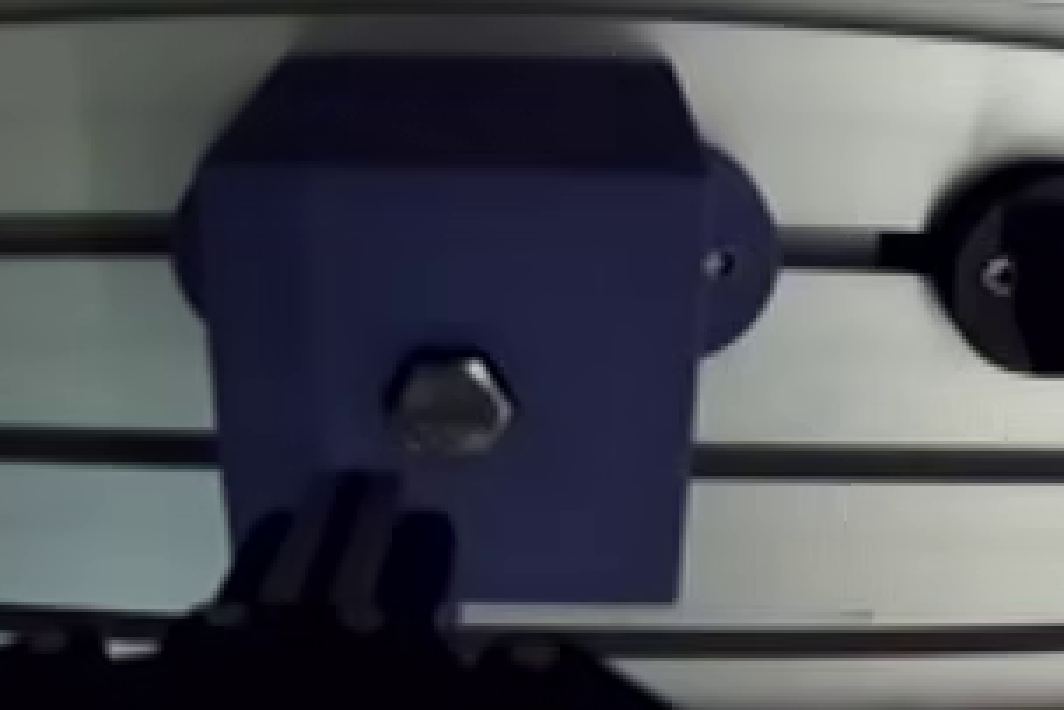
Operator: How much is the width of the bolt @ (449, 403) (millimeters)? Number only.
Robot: 19
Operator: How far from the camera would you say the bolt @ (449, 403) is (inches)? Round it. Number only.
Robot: 8
